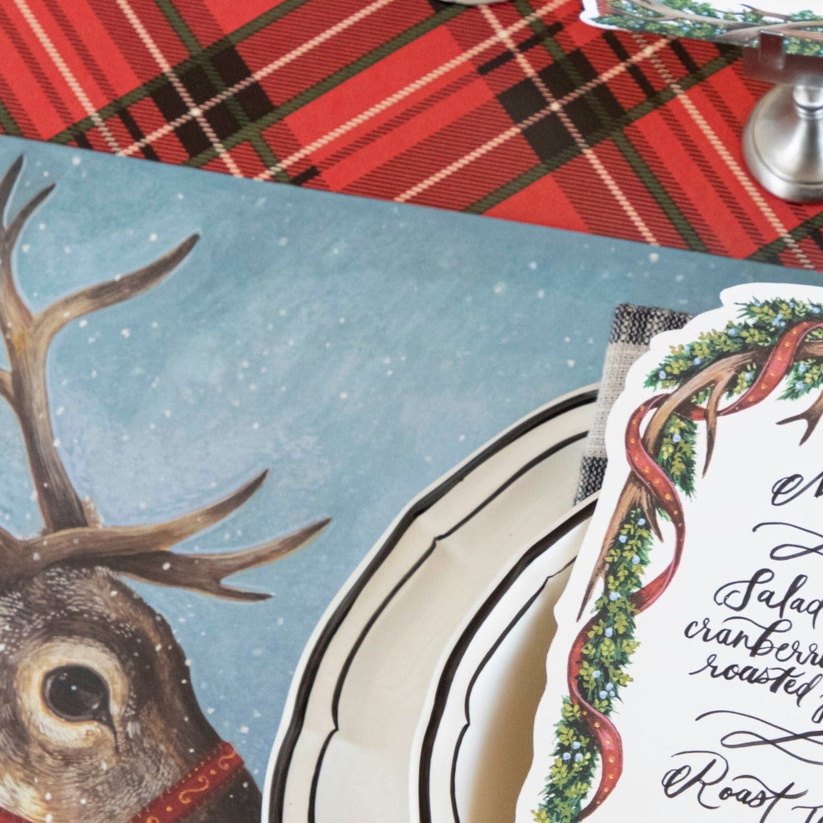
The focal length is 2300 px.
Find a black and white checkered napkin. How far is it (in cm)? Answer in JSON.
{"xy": [664, 321], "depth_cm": 53.2}
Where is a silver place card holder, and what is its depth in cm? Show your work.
Pixel: (812, 120)
Edges: (780, 36), (821, 197)
Span in pixels = sqrt((821 - 780)^2 + (197 - 36)^2) = 166 px
Real span: about 4.1 cm
Depth = focal length * real span / span in pixels = 2300 * 4.1 / 166 = 56.8 cm
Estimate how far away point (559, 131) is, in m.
0.584
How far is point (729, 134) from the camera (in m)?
0.578
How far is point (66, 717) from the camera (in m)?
0.538
